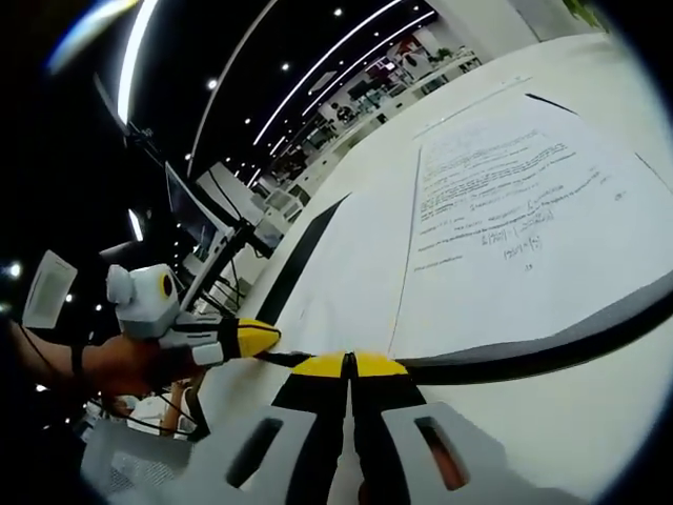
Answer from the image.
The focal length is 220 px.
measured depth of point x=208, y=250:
0.65 metres
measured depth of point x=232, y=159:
4.69 metres
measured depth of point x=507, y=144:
0.13 metres
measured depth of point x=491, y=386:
0.06 metres
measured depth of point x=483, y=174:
0.14 metres
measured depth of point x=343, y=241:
0.26 metres
